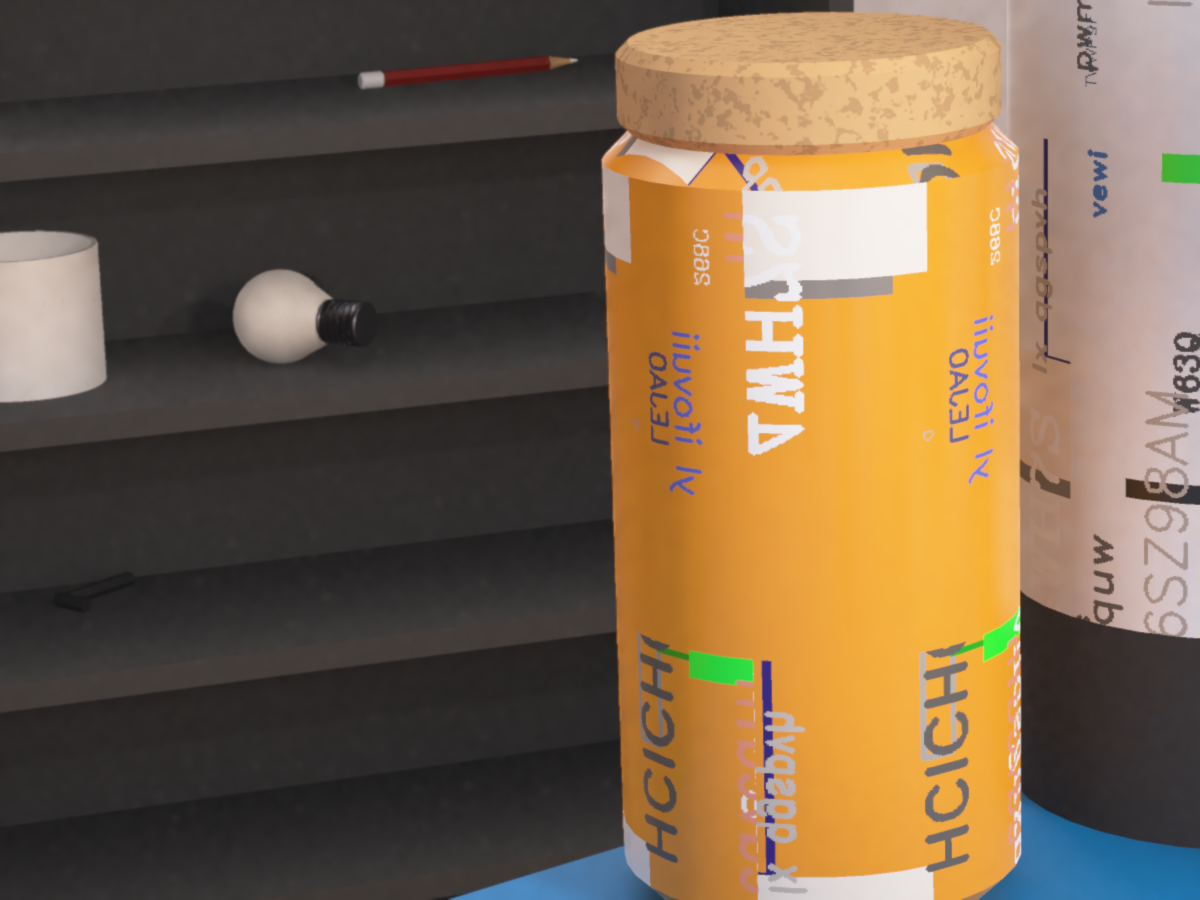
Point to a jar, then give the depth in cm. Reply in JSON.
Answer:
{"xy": [815, 457], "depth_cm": 58.7}

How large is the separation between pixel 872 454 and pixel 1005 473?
3.1cm

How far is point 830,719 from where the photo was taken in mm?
598

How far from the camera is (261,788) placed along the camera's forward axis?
7.209 ft

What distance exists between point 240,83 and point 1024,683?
1.469 metres

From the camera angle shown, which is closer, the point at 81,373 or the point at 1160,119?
the point at 1160,119

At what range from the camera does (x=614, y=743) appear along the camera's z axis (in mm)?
2261

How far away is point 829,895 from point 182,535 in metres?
1.566

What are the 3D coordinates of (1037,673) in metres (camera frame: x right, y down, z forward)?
(0.082, 0.042, 0.669)

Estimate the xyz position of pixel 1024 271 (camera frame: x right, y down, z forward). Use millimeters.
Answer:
(77, -33, 655)

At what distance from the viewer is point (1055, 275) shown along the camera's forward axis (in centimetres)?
64.4

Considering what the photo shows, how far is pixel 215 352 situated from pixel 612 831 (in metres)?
0.364

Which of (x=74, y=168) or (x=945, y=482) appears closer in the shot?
(x=945, y=482)

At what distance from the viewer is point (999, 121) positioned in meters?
3.821

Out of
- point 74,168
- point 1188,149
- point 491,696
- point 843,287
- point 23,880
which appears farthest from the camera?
point 491,696

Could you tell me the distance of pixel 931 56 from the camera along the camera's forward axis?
1.907ft

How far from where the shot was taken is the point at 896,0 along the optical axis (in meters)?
3.840

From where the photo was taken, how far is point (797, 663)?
1.956ft
